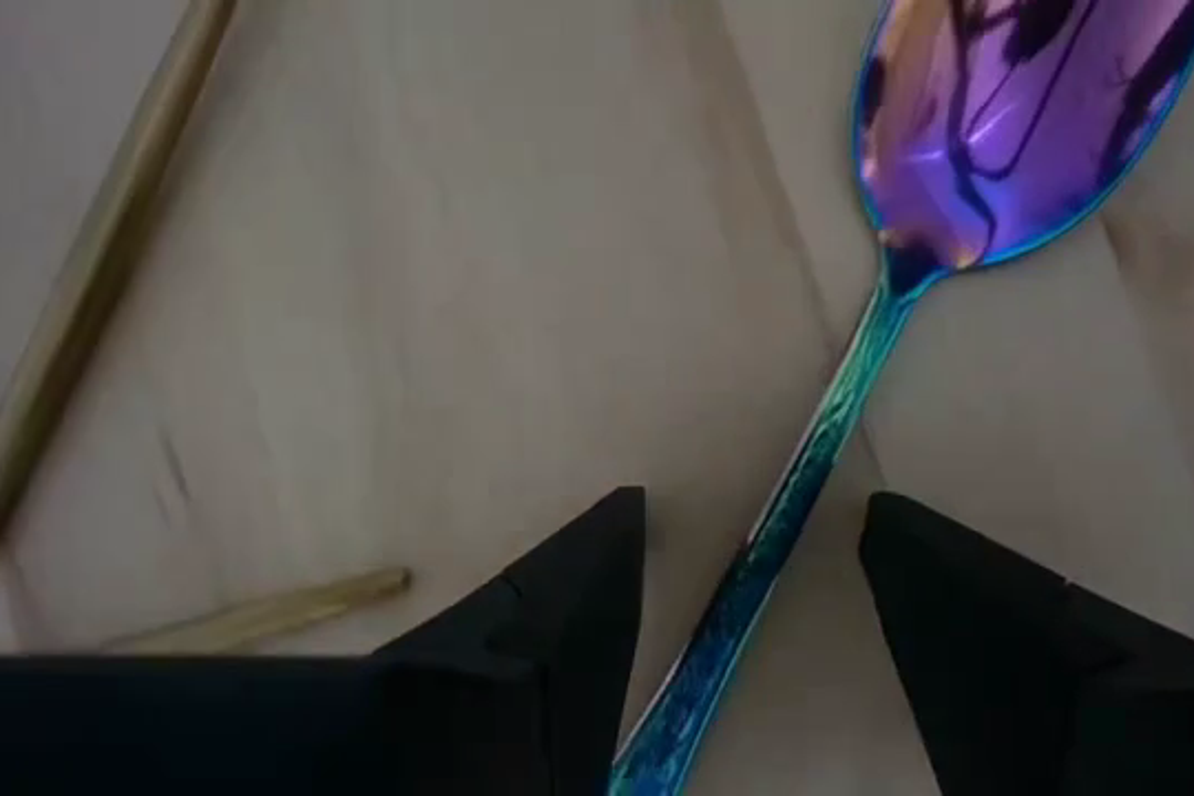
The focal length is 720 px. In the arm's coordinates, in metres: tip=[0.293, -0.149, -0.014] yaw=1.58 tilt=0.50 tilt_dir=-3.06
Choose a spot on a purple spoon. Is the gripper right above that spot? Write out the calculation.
Purple spoon: pixel (1018, 89)
Spot straight below the gripper: (771, 529)
Offset right in the image ≈ 0.036 m
Offset up in the image ≈ 0.063 m
Image right, in the arm's axes = (cos(yaw), sin(yaw)) = (cos(1.58), sin(1.58)) = (-0.009, 1.000)
Image up, in the arm's axes = (-sin(yaw), cos(yaw)) = (-1.000, -0.009)
Move = offset right · image right + offset up · image up = 0.036 · (-0.009, 1.000) + 0.063 · (-1.000, -0.009) = (-0.063, 0.035) m
Goal = tip + move = (0.293, -0.149) + (-0.063, 0.035) = (0.230, -0.114) m
Length of the move = √((-0.063)² + 0.035²) = 0.072 m
Lined up (within 0.02 m)? 0.072 ≥ 0.02, so no
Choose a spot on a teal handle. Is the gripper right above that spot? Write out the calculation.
Teal handle: pixel (660, 759)
Spot straight below the gripper: (771, 529)
Offset right in the image ≈ -0.016 m
Offset up in the image ≈ -0.034 m
Image right, in the arm's axes = (cos(yaw), sin(yaw)) = (cos(1.58), sin(1.58)) = (-0.009, 1.000)
Image up, in the arm's axes = (-sin(yaw), cos(yaw)) = (-1.000, -0.009)
Move = offset right · image right + offset up · image up = -0.016 · (-0.009, 1.000) + (-0.034) · (-1.000, -0.009) = (0.034, -0.016) m
Goal = tip + move = (0.293, -0.149) + (0.034, -0.016) = (0.327, -0.165) m
Length of the move = √(0.034² + (-0.016)²) = 0.038 m
Lined up (within 0.02 m)? 0.038 ≥ 0.02, so no
